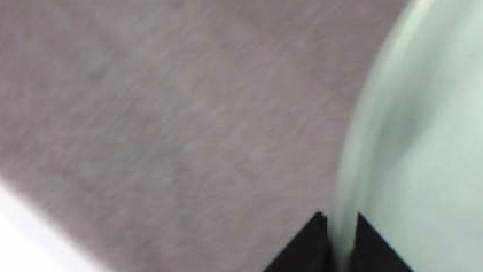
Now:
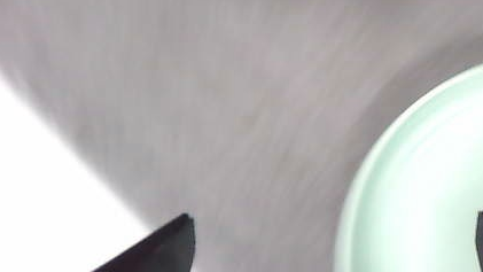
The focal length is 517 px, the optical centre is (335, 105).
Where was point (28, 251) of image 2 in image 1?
out of view
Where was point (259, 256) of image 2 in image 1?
[113, 185]
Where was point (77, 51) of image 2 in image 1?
out of view
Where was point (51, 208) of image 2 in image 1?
out of view
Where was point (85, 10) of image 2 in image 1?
out of view
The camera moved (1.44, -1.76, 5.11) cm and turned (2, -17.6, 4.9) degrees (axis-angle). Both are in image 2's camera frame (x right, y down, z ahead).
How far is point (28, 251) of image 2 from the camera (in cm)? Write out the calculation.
Match in image 1: out of view, so can't triangulate
Depth by eye ≈ 32.6 cm
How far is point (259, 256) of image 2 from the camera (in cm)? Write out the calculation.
Match in image 1: (113, 185)
Lens distortion: small
Without the rotation = (113, 185) rotated by (-2, 17.6, -4.9) degrees = (291, 208)
Disparity in y = 208 − 256 = -48 px
Pixels from centre = 208 − 105 = 103 px
Depth = (focal length × move down − pixels from centre × move ahead) ÷ disparity = (517 × (-1.76) − 103 × 5.11) ÷ (-48) = (-909.92 − 526.33) ÷ (-48) = -1436.25 ÷ (-48) = 29.9 cm
